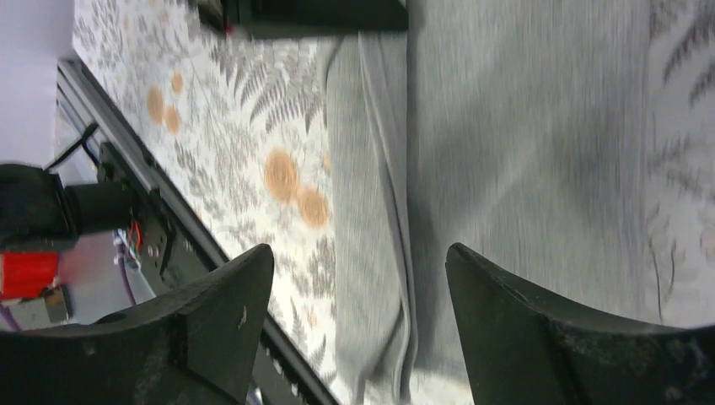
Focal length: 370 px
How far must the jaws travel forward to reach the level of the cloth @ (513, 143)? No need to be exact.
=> 6 cm
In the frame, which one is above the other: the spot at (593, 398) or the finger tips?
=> the finger tips
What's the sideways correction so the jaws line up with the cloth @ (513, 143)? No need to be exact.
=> 8 cm right
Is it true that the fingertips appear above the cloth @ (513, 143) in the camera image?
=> no
